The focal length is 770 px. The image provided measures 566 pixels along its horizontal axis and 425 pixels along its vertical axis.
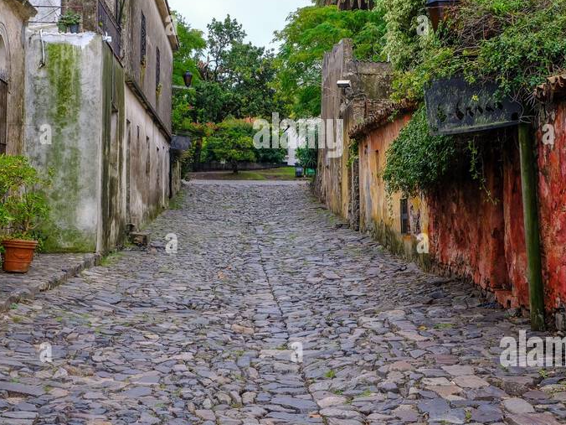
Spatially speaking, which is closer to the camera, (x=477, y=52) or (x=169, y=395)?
(x=169, y=395)

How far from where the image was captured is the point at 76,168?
13.6 m

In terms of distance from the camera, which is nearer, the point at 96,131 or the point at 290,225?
the point at 96,131

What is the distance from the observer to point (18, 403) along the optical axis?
582 centimetres

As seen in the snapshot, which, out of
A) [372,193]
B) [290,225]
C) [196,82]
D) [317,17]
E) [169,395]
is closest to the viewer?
[169,395]

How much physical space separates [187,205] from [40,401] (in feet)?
70.2

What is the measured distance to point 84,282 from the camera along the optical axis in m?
11.6

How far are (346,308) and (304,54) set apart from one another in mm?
23274

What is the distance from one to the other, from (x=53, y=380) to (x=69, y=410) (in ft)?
2.83

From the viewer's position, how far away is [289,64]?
33379 mm

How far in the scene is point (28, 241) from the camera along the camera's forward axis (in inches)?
433

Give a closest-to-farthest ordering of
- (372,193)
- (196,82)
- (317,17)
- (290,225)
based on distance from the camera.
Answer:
1. (372,193)
2. (290,225)
3. (317,17)
4. (196,82)

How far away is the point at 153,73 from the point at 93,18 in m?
11.0

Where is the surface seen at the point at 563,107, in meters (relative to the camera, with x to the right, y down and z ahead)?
(2.87, -1.07, 7.80)

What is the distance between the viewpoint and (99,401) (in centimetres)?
603

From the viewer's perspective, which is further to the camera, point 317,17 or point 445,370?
point 317,17

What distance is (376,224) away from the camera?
55.0 ft

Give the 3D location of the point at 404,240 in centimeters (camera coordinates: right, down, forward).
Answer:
(222, 50, 1407)

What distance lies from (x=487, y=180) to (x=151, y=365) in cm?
491

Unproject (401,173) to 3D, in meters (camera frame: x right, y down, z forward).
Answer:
(1.64, -0.55, 10.62)

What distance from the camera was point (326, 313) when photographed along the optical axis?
32.3 ft

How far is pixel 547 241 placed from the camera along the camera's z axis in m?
8.25

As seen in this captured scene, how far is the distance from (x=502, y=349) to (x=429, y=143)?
337 cm
